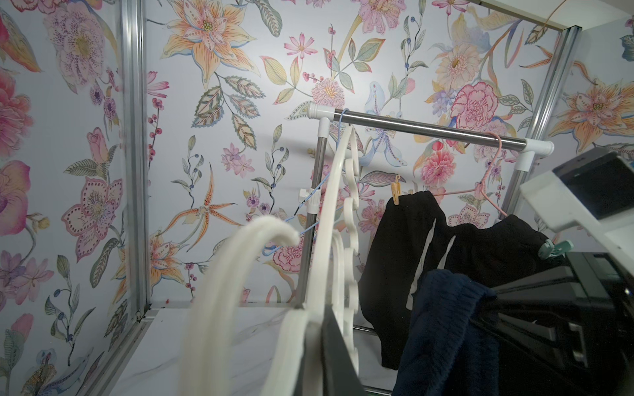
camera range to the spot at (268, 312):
67.4 centimeters
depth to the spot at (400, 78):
66.2 centimeters
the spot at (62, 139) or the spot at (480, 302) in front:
the spot at (480, 302)
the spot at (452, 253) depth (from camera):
45.9 centimeters
